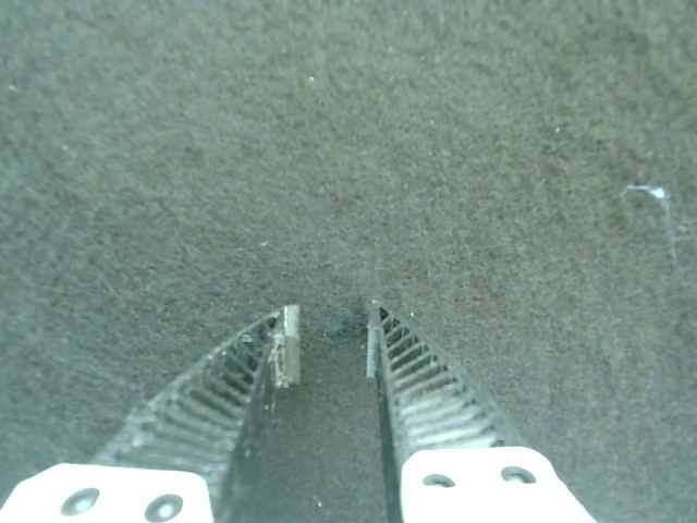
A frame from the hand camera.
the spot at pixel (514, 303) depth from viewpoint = 15.4cm
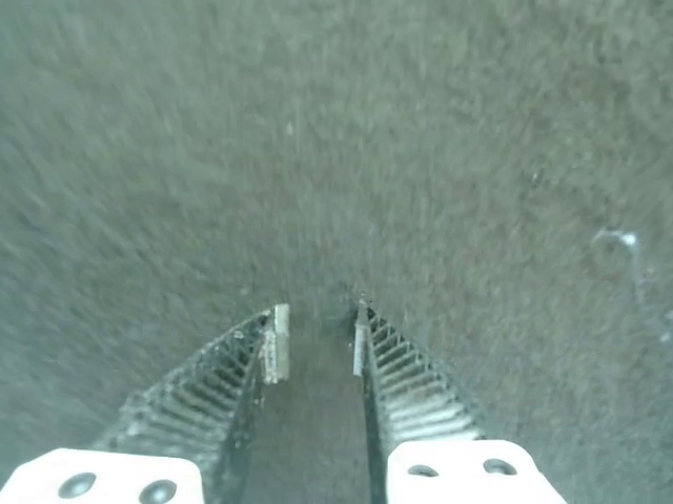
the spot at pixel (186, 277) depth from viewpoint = 13.8cm
